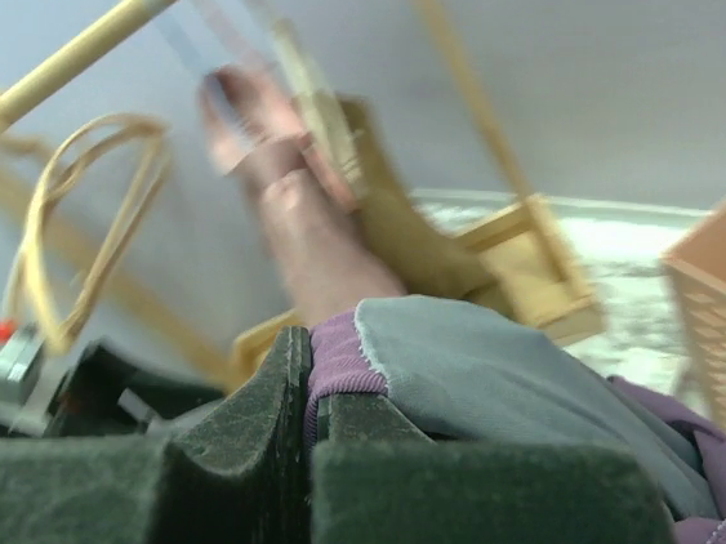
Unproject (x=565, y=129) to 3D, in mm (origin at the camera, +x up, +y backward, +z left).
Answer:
(193, -762, -273)

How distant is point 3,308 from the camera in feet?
2.421

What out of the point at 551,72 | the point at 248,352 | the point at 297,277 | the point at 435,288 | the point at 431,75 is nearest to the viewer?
the point at 297,277

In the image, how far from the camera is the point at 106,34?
524 millimetres

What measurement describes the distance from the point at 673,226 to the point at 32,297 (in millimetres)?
761

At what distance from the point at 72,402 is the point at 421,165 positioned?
758mm

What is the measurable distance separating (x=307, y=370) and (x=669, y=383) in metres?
0.576

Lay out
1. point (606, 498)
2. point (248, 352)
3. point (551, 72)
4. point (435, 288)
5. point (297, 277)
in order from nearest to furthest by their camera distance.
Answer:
point (606, 498) < point (297, 277) < point (435, 288) < point (551, 72) < point (248, 352)

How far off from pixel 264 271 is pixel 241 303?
72mm

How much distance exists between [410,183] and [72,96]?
2.016 ft

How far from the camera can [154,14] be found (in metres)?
0.518

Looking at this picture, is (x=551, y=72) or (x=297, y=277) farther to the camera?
(x=551, y=72)

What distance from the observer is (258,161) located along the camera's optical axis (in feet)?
1.733

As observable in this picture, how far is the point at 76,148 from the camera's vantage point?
702mm

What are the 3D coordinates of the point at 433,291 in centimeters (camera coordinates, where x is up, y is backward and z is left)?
(-2.2, -62.3, -7.8)

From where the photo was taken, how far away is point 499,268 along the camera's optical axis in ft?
2.761

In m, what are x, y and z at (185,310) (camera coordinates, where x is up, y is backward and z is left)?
(-0.064, -0.928, 0.299)

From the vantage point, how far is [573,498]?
0.032 m

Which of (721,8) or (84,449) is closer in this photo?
(84,449)

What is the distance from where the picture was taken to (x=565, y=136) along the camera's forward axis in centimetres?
77.4

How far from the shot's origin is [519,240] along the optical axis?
86.0 centimetres

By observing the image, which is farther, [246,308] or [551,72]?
[246,308]

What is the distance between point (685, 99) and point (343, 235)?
1.397 ft
